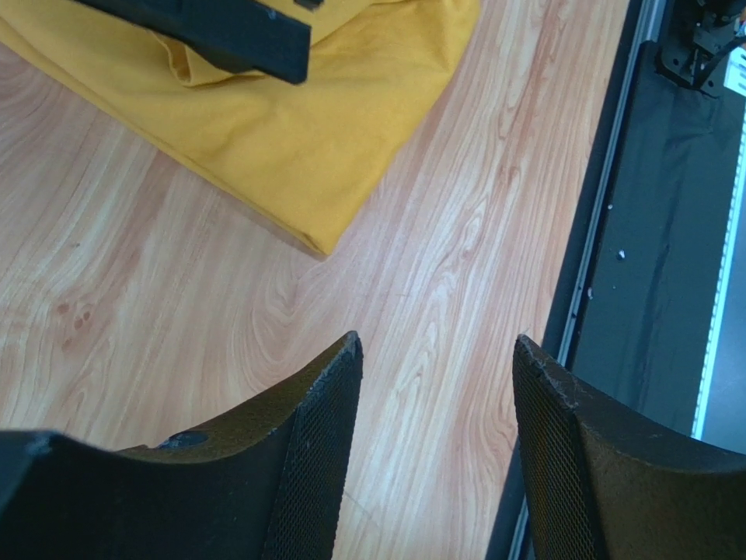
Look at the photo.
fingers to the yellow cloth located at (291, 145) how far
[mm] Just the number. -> 209
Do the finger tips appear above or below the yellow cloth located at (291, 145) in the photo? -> below
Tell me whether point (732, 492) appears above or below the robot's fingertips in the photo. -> below
